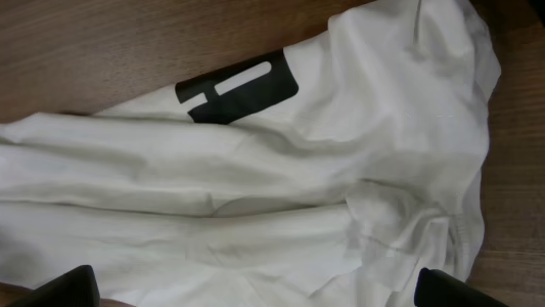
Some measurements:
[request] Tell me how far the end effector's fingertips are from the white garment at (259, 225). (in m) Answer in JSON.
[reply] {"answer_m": 0.132}
